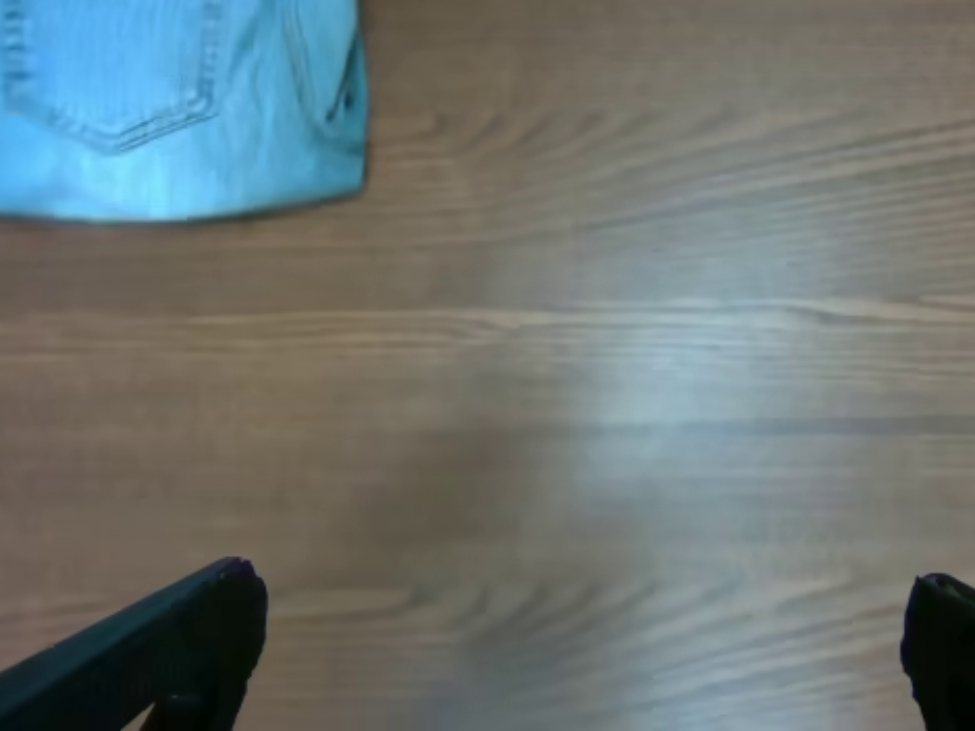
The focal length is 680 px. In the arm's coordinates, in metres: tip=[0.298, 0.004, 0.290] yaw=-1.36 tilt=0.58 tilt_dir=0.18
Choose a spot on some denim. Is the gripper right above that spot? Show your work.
Denim: pixel (167, 96)
Where the gripper would land: (574, 482)
Gap right in the picture ≈ -0.230 m
Gap up in the picture ≈ 0.213 m
Picture right, in the arm's axes = (cos(yaw), sin(yaw)) = (cos(-1.36), sin(-1.36)) = (0.209, -0.978)
Picture up, in the arm's axes = (-sin(yaw), cos(yaw)) = (0.978, 0.209)
Move = gap right × picture right + gap up × picture up = -0.230 × (0.209, -0.978) + 0.213 × (0.978, 0.209) = (0.160, 0.269) m
Goal = tip + move = (0.298, 0.004) + (0.160, 0.269) = (0.458, 0.273) m
Distance to move = √(0.160² + 0.269²) = 0.313 m
Lined up (within 0.02 m)? 0.313 ≥ 0.02, so no
